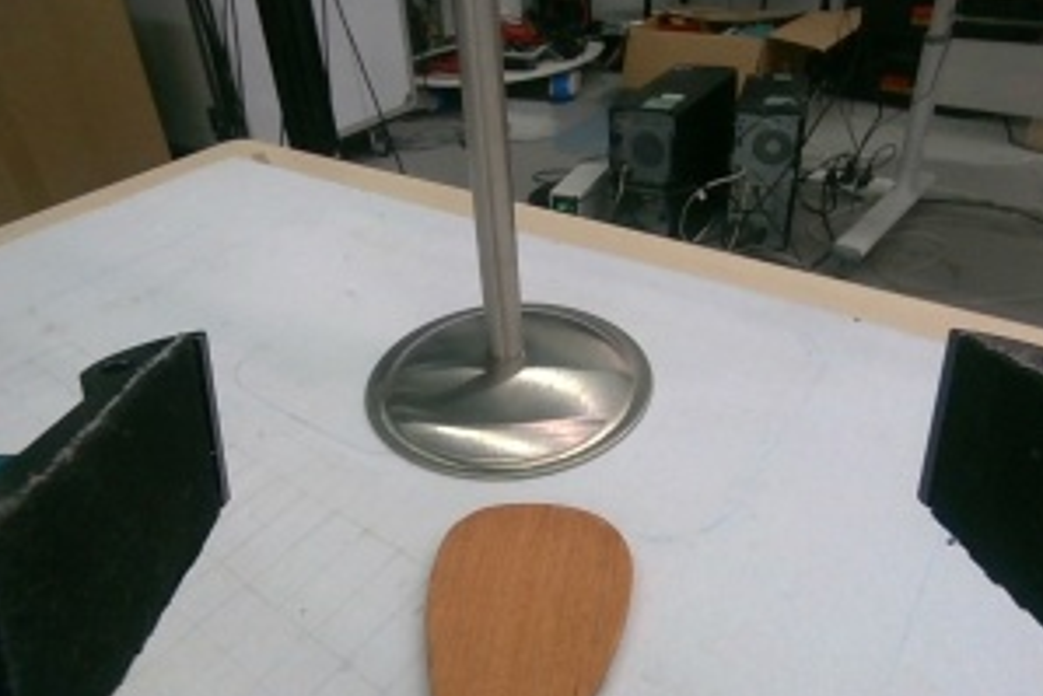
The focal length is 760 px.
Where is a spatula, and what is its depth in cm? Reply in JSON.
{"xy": [533, 568], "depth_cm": 28.6}
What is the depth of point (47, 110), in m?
1.81
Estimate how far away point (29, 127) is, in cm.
179.6
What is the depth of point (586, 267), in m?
0.50
